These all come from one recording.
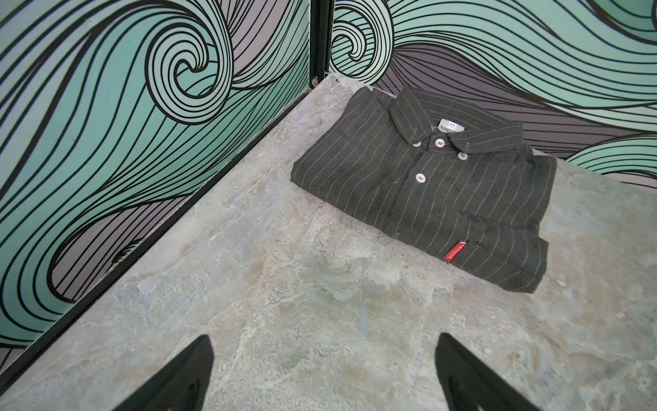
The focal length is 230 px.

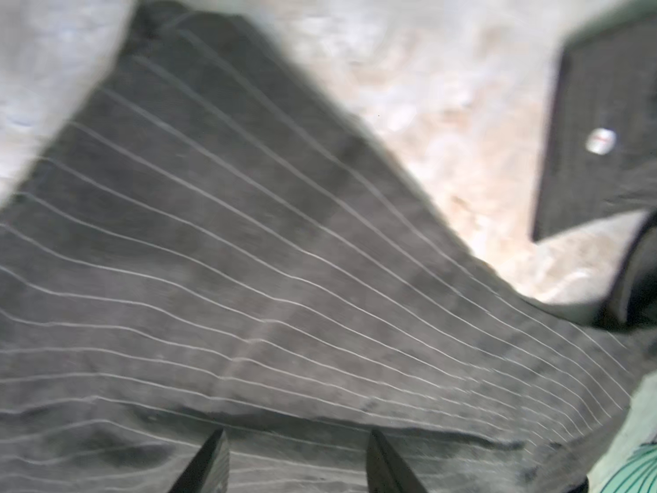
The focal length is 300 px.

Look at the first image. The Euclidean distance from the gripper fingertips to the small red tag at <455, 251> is 18.5 cm.
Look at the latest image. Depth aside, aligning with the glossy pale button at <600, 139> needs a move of 18.4 cm right and 7.4 cm up.
